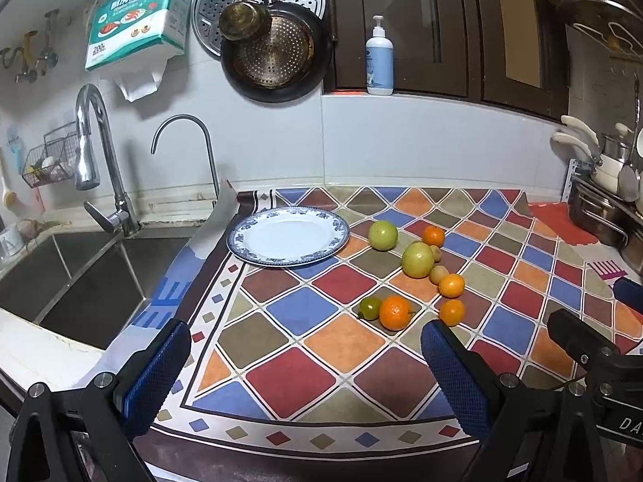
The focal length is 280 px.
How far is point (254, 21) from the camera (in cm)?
38.0
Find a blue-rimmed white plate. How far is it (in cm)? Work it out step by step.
Position in the image: (292, 235)
Edge pixels: (227, 242), (349, 231)
Span in the image = sqrt((349 - 227)^2 + (242 - 231)^2) = 122 px
Actual span: about 21.9 cm
Depth = focal length * actual span / span in the image = 280 * 21.9 / 122 = 50.3 cm
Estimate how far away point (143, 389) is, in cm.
6.4
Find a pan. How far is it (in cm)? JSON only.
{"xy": [277, 67], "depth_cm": 47.0}
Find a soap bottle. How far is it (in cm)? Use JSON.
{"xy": [378, 53], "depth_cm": 47.7}
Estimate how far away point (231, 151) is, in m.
0.610
